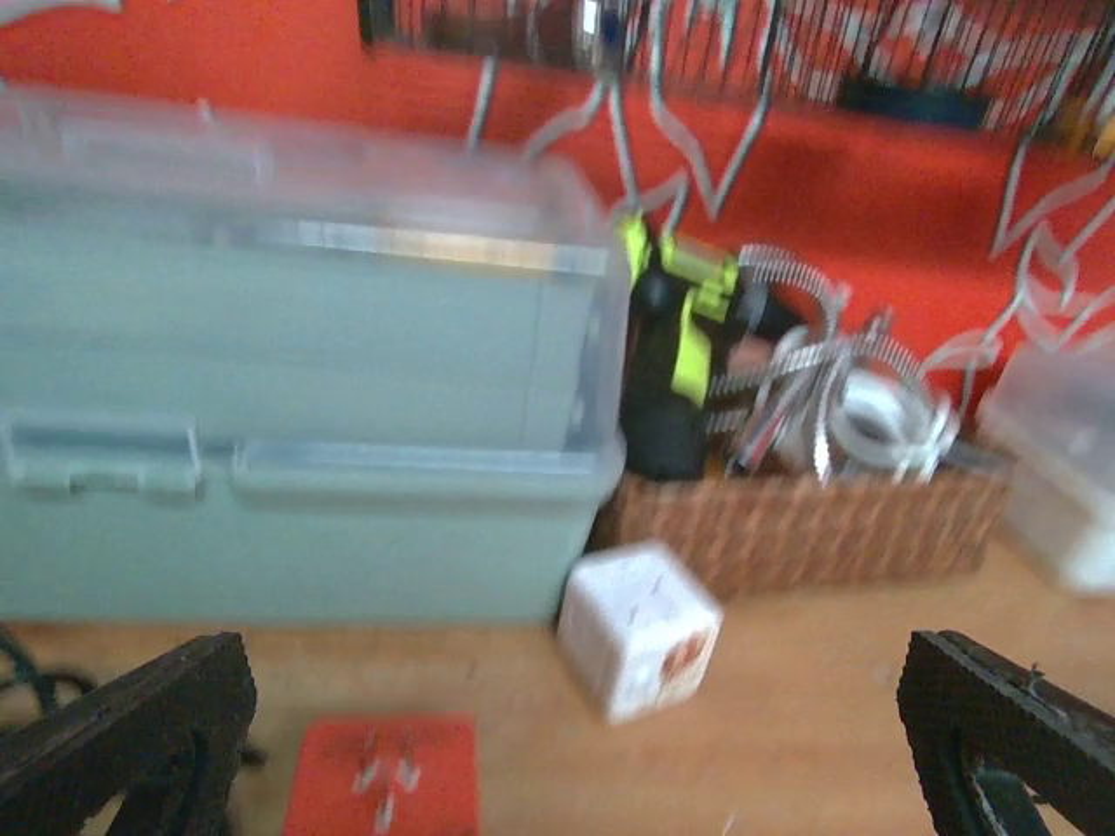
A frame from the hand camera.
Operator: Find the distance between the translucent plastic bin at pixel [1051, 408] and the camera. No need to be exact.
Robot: about 48 centimetres
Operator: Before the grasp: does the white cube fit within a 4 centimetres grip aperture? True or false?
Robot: false
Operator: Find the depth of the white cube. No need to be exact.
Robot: about 31 centimetres
